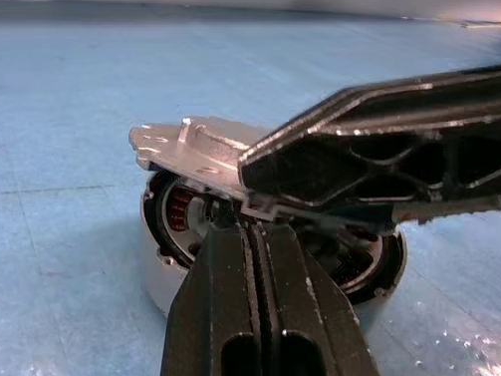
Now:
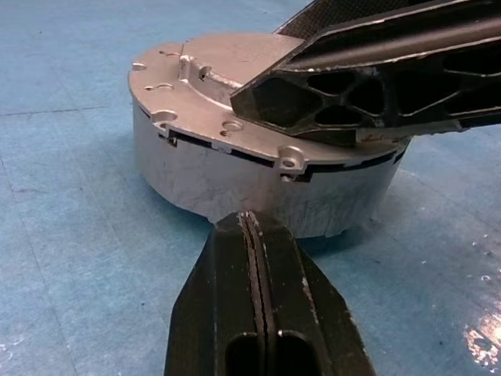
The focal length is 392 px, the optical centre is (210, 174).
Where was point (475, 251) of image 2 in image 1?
[467, 353]
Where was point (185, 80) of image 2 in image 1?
moved
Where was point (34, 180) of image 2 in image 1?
[61, 263]
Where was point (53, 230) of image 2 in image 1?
[78, 318]
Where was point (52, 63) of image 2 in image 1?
[77, 134]
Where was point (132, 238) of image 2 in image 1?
[150, 329]
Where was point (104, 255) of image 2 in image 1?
[124, 347]
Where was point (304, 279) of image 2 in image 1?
on the gripper
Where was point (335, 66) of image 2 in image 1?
moved
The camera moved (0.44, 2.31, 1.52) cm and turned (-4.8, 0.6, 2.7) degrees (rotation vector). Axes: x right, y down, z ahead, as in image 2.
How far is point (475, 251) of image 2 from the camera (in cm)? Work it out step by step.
In image 1: (467, 353)
Lens distortion: small
Without the rotation = (467, 353) rotated by (4.8, -0.6, -2.7) degrees = (460, 302)
Disparity in y = 302 - 251 = 51 px
Pixels from centre = 302 - 174 = 128 px
Depth = (focal length * move down - pixels from centre * move ahead) / disparity = (392 * 2.31 - 128 * 1.52) / 51 = (905.52 - 194.56) / 51 = 710.96 / 51 = 13.9 cm
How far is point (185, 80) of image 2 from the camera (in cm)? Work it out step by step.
In image 1: it moved, so can't triangulate
Depth: about 12.1 cm
